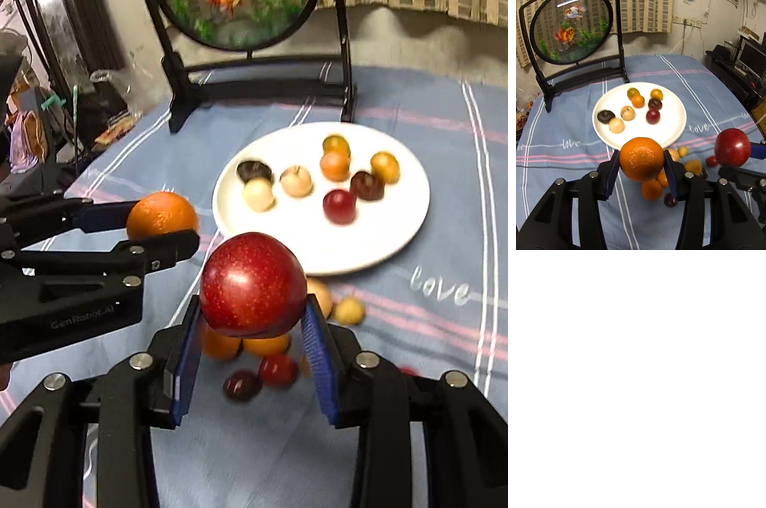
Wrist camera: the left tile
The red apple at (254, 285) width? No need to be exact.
About 0.04 metres
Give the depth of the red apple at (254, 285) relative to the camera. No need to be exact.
About 0.10 metres
